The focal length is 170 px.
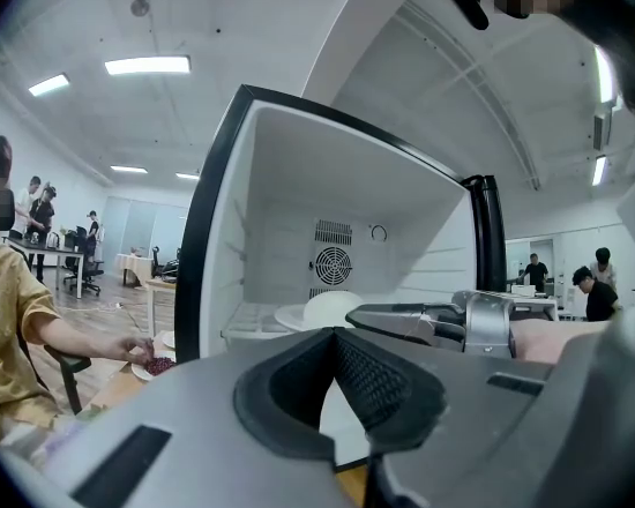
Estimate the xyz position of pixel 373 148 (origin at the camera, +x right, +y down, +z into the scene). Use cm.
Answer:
(6.8, -13.0, 18.6)

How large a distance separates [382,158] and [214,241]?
217 mm

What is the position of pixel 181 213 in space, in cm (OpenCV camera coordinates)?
(-354.5, -102.6, 386.3)

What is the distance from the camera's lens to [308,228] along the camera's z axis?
0.35 m

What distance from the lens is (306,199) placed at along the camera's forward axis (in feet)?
1.11

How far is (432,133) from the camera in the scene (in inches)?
83.51

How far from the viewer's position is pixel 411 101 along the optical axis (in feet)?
5.58

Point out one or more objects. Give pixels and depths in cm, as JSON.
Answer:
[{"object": "food", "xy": [329, 308], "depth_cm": 19.1}]

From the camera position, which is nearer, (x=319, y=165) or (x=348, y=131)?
(x=348, y=131)

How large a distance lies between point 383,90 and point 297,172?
2630 millimetres

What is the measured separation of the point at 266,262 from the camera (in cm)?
32.2

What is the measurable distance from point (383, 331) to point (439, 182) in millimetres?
246

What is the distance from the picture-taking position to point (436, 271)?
11.57 inches

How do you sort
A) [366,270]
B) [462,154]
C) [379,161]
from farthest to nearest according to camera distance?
[462,154] → [366,270] → [379,161]

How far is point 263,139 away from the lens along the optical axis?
17.0 centimetres

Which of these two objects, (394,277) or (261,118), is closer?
(261,118)

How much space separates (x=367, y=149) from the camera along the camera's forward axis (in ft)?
0.62

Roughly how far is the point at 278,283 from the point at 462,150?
3785 millimetres
